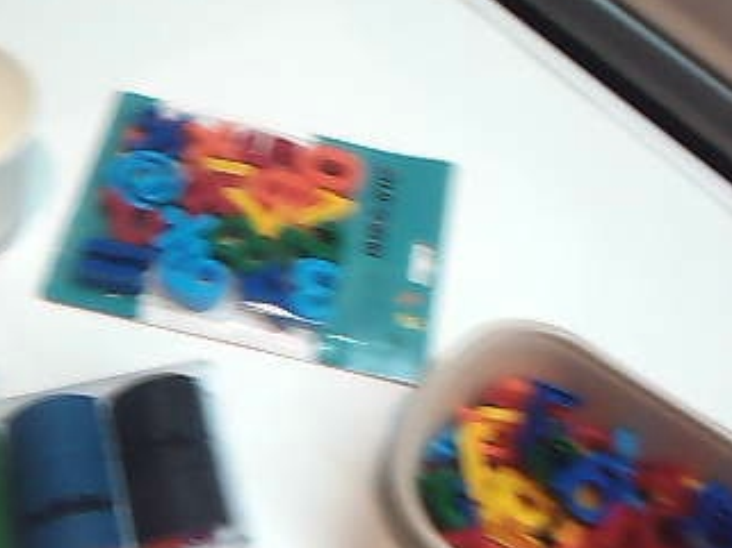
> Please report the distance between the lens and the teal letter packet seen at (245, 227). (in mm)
481 millimetres
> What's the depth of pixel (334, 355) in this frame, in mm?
467 millimetres
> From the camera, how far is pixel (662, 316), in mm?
514 millimetres
